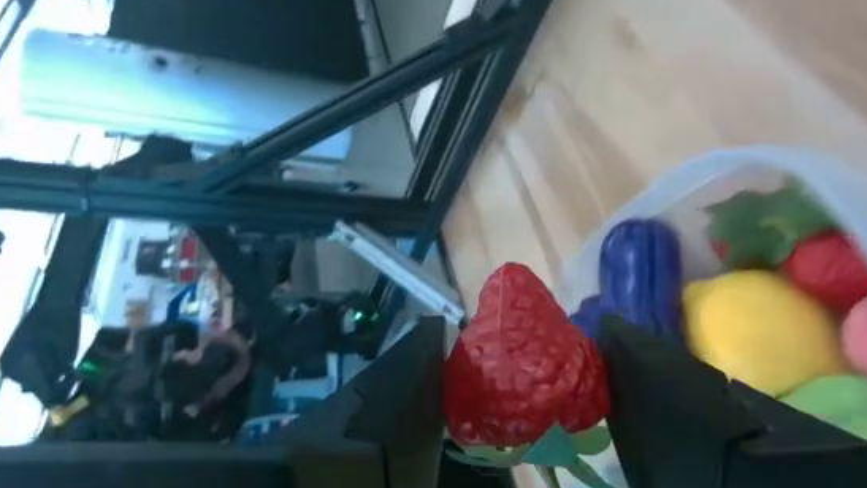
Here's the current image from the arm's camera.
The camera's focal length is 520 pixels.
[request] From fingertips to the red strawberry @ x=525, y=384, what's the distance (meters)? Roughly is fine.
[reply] 0.02 m
